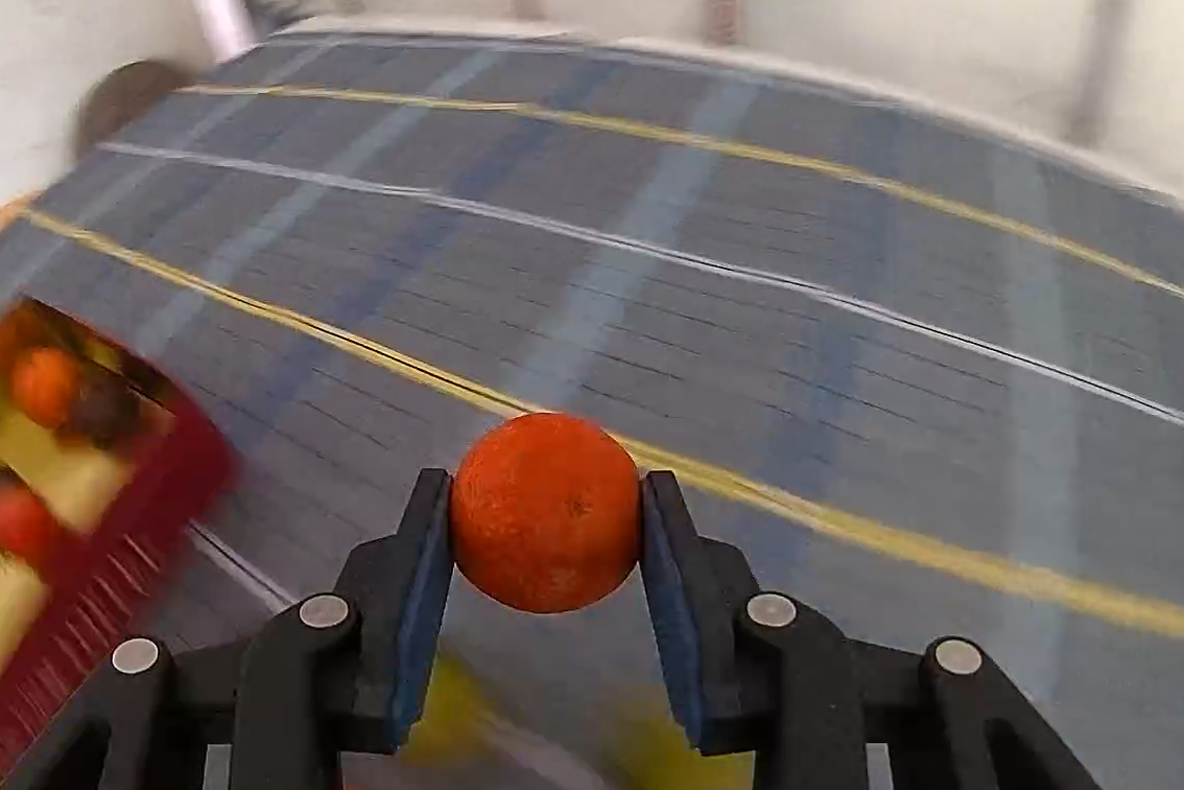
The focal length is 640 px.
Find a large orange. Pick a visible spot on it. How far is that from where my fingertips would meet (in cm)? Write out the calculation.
Where the fingertips would meet: at (550, 503), depth ≈ 12.9 cm
Large orange: at (547, 531), depth ≈ 10.1 cm
Forward = object depth − fingertip depth = 10.1 − 12.9 = -2.8 cm
Right of the fingertips ≈ -0.1 cm
Down from the fingertips ≈ -0.3 cm
Total distance = √(forward² + right² + down²) = √((-2.8)² + (-0.1)² + (-0.3)²) = 2.8 cm
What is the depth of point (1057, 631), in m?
0.147
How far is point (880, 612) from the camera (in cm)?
16.9
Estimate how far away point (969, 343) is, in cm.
24.0
